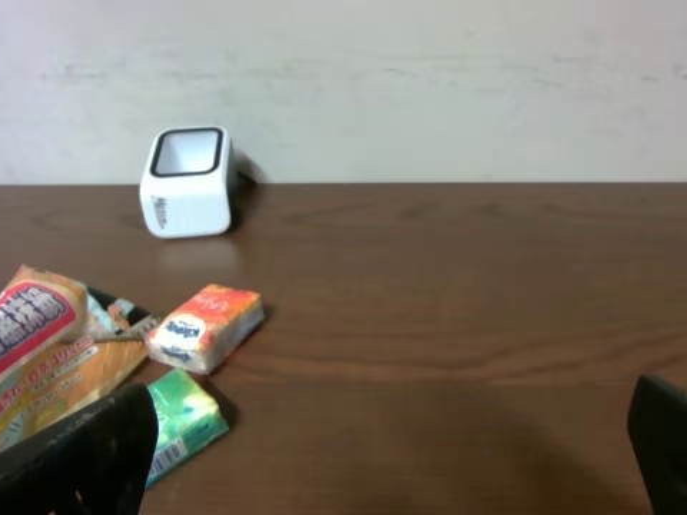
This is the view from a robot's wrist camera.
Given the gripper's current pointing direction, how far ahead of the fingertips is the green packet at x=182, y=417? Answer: 129 millimetres
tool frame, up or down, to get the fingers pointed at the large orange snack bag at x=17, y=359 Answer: down
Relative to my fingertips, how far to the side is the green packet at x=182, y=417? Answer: left: 116 millimetres
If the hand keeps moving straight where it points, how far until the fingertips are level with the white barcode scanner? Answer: 382 millimetres
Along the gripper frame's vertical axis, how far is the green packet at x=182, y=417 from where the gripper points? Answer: down: 122 millimetres
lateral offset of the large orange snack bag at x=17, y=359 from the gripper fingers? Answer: left: 206 millimetres
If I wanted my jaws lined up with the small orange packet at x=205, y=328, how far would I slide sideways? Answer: left: 123 millimetres
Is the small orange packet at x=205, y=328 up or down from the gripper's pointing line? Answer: down
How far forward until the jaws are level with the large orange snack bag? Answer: 136 millimetres
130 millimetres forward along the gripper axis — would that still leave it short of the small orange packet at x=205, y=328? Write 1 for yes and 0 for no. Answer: 1
